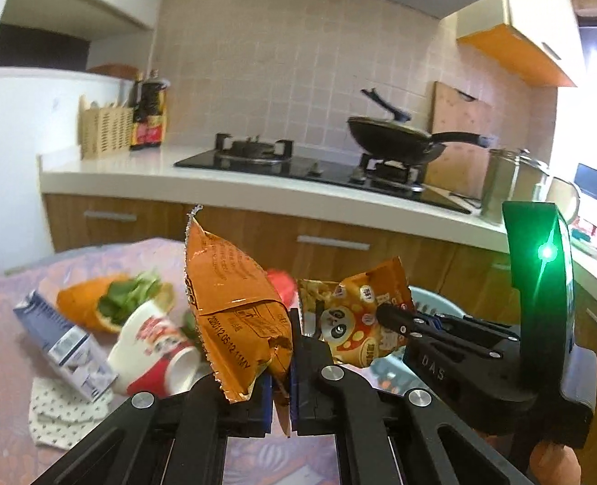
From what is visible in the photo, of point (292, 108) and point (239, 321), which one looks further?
point (292, 108)

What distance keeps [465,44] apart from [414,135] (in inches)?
30.11

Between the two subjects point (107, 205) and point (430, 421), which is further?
point (107, 205)

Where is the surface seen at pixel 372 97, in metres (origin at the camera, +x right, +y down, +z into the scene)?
(0.212, -0.408, 0.690)

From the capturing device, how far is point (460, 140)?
1.708 ft

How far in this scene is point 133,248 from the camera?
0.40m

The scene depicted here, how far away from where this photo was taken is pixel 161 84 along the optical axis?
0.80m

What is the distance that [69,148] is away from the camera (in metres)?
0.51

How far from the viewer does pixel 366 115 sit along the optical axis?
978 millimetres

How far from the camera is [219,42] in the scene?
2.715 feet

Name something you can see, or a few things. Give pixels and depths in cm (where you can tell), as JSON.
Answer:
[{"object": "black frying pan", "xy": [396, 138], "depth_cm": 65.9}, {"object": "white worktop", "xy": [236, 181], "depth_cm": 48.3}, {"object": "tiled wall", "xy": [282, 63], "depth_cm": 88.4}, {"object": "built-in gas hob", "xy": [295, 163]}, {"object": "wicker basket", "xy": [104, 129], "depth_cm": 57.1}]

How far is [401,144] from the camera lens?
66.7cm

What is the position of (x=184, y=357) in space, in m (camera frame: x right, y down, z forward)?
(-0.092, 0.094, 0.200)

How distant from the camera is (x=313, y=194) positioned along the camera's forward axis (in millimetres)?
497

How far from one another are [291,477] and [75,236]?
2.176ft

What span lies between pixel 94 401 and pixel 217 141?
0.73 metres

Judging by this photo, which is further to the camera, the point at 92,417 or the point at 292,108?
the point at 292,108

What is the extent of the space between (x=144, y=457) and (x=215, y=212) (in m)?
0.50
